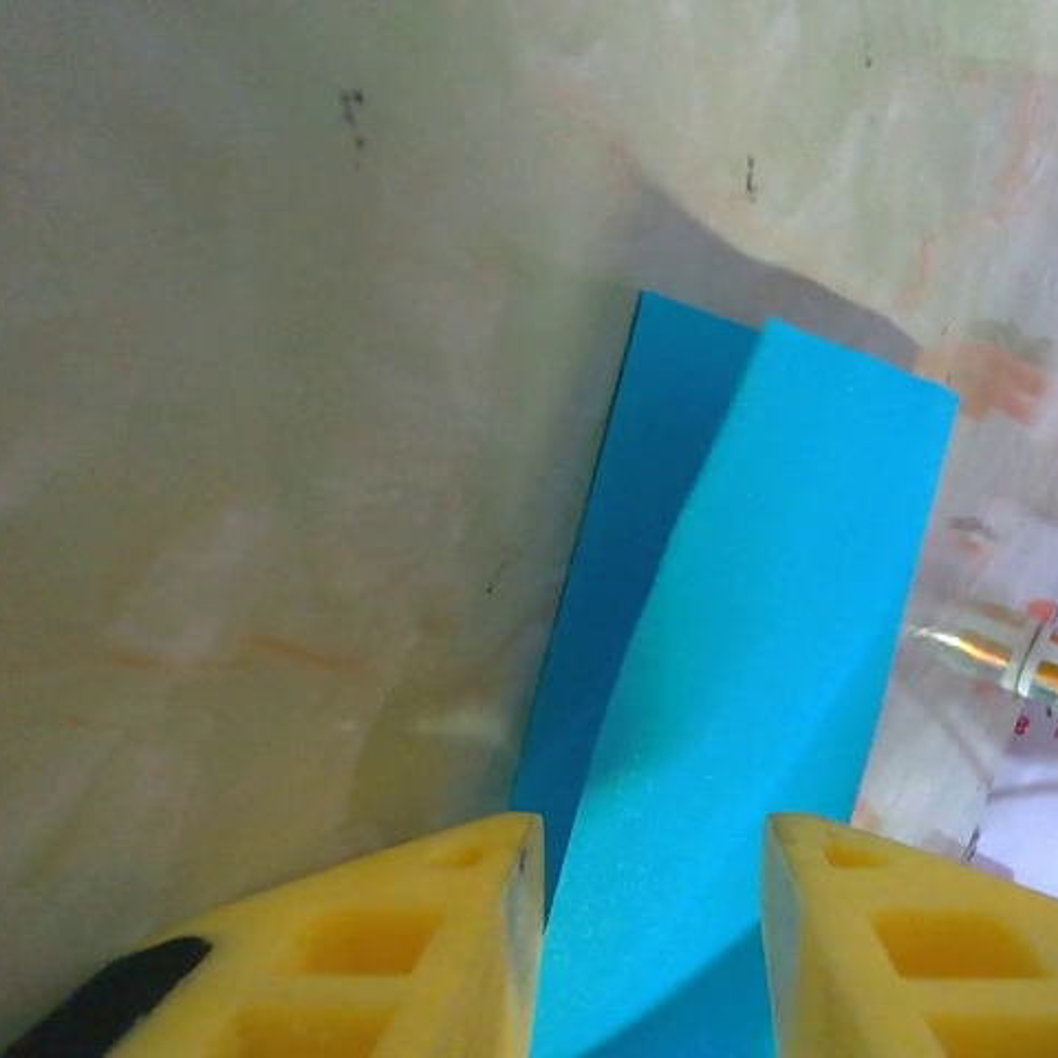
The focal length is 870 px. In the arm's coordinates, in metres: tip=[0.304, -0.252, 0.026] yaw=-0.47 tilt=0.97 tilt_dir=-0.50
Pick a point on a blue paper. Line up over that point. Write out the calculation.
Blue paper: pixel (752, 682)
Going straight down, the gripper lands at: (603, 773)
Gap right in the image ≈ 0.025 m
Gap up in the image ≈ -0.001 m
Image right, in the arm's axes = (cos(yaw), sin(yaw)) = (cos(-0.47), sin(-0.47)) = (0.892, -0.453)
Image up, in the arm's axes = (-sin(yaw), cos(yaw)) = (0.453, 0.892)
Move = gap right * image right + gap up * image up = 0.025 * (0.892, -0.453) + (-0.001) * (0.453, 0.892) = (0.022, -0.012) m
Goal = tip + move = (0.304, -0.252) + (0.022, -0.012) = (0.326, -0.264) m
Length of the move = sqrt(0.022^2 + (-0.012)^2) = 0.025 m
Already lined up (within 0.02 m)? 0.025 >= 0.02, so no
